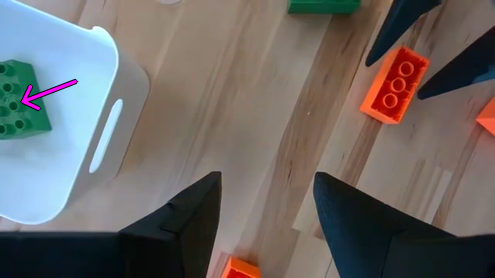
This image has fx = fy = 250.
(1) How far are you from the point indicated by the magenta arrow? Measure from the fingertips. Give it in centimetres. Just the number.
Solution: 24.2
